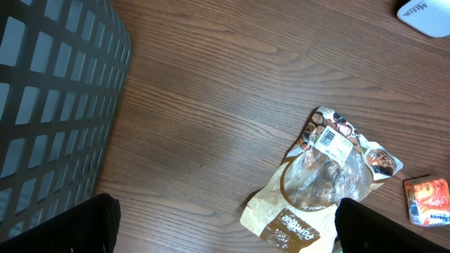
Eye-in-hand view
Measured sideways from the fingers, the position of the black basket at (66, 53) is 12.8 cm to the left.
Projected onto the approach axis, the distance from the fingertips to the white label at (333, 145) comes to 22.8 cm.
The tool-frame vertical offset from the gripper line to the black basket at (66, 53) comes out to 4.6 cm up.
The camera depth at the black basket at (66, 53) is 18.2 cm.
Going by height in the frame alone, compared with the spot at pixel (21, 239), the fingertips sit higher.
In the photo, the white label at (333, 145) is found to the right of the gripper.
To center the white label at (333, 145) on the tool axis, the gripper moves 16.3 cm to the right and 10.4 cm down.
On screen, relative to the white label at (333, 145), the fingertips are lower.
